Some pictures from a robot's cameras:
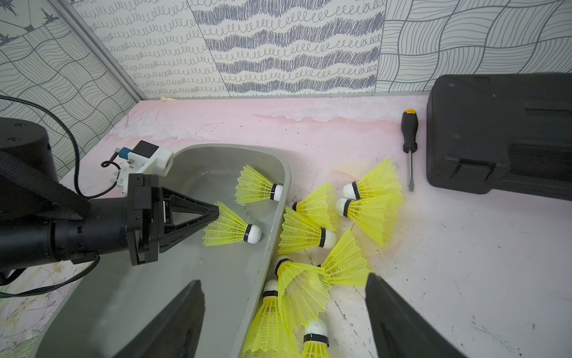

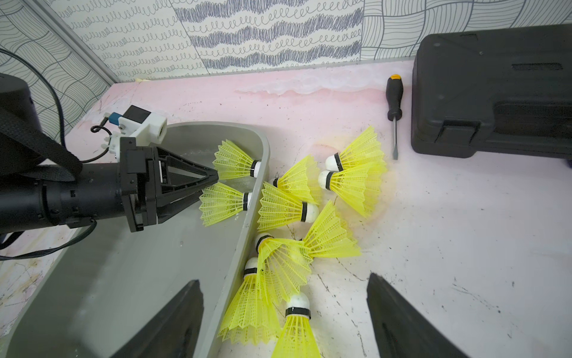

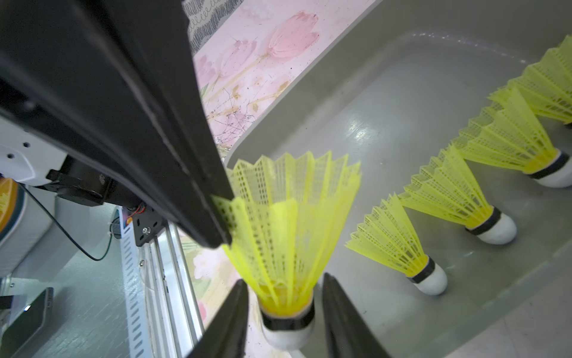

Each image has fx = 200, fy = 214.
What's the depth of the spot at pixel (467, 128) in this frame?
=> 206 mm
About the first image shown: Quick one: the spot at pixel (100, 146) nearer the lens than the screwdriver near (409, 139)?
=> no
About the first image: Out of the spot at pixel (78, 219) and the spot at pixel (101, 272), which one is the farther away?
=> the spot at pixel (101, 272)
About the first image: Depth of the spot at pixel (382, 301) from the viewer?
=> 80 mm
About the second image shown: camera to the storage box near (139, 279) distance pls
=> 290 mm
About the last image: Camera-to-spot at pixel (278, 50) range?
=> 390 mm
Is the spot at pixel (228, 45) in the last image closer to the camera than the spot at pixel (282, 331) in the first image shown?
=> no
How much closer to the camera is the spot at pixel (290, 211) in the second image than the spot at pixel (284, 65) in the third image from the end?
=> 235 mm
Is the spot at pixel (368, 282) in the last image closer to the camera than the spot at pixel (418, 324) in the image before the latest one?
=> no
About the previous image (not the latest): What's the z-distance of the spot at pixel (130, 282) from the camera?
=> 291 mm
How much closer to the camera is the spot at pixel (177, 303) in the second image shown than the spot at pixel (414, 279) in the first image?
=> 164 mm
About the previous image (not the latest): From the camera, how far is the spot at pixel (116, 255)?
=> 317 mm
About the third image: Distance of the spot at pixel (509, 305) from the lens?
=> 118 mm
